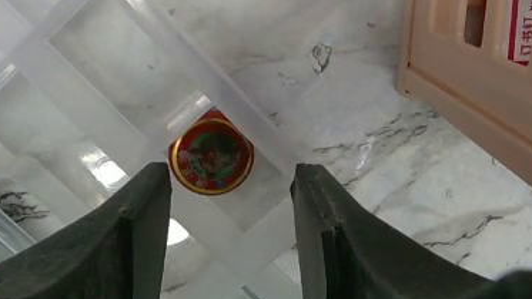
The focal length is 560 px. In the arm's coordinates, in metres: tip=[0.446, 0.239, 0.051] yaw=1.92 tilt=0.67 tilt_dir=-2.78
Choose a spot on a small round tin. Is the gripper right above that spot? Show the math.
Small round tin: at (210, 157)
Spot straight below the gripper: (234, 152)
Offset right in the image ≈ -0.008 m
Offset up in the image ≈ 0.000 m
Image right, in the arm's axes = (cos(yaw), sin(yaw)) = (cos(1.92), sin(1.92)) = (-0.342, 0.940)
Image up, in the arm's axes = (-sin(yaw), cos(yaw)) = (-0.940, -0.342)
Move = offset right × image right + offset up × image up = -0.008 × (-0.342, 0.940) + 0.000 × (-0.940, -0.342) = (0.003, -0.008) m
Target = tip + move = (0.446, 0.239) + (0.003, -0.008) = (0.449, 0.231) m
Distance to move = √(0.003² + (-0.008)²) = 0.009 m
Lined up (within 0.02 m)? 0.009 < 0.02, so yes
